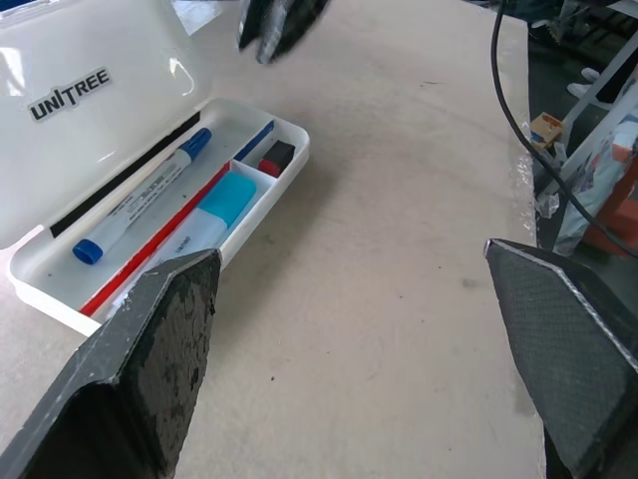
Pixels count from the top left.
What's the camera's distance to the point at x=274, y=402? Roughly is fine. Approx. 18cm.
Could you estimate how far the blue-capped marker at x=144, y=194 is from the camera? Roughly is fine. Approx. 23cm.
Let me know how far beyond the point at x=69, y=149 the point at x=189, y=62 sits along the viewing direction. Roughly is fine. Approx. 8cm.
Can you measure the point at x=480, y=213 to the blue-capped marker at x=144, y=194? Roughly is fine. Approx. 23cm.
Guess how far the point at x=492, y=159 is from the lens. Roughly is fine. Approx. 35cm.
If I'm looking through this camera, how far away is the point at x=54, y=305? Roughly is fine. Approx. 17cm.
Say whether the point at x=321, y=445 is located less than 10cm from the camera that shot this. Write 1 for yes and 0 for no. 0
